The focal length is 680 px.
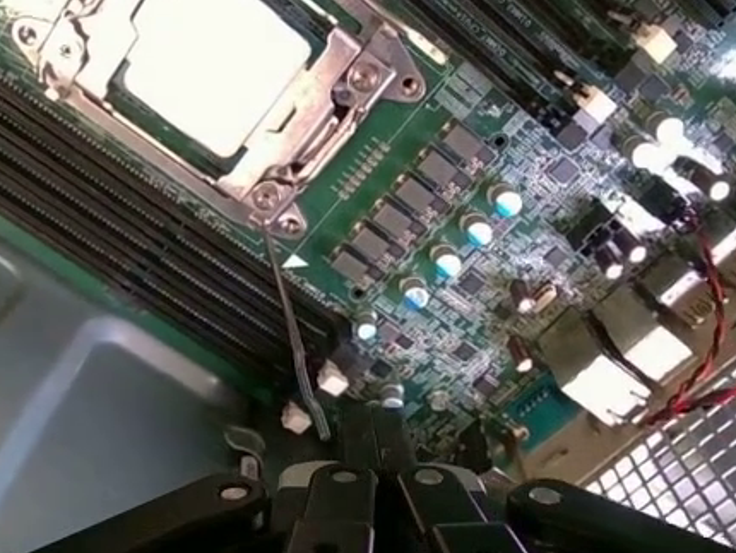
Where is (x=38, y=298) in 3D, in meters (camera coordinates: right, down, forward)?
(-0.105, 0.007, 0.207)

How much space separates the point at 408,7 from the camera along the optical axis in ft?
0.60

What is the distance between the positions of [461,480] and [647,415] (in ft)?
0.40

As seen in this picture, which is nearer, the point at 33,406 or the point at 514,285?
the point at 33,406

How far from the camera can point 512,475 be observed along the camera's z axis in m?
0.24

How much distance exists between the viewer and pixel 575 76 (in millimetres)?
182

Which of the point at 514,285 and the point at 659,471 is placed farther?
the point at 514,285

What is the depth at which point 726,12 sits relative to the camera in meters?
0.18

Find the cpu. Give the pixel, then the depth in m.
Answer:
(209, 57), 0.181 m

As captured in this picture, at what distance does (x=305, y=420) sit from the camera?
0.748 feet

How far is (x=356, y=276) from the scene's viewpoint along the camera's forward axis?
0.21 meters

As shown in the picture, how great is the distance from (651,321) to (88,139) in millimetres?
179

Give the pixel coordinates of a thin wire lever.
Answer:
(295, 341)

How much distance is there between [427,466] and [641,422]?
0.12 m

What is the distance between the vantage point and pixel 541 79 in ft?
0.63

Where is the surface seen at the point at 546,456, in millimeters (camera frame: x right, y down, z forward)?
(61, 62, 239)

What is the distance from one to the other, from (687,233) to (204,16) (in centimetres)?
15.2

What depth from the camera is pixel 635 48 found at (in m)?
0.18

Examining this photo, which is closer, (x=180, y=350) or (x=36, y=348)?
(x=36, y=348)
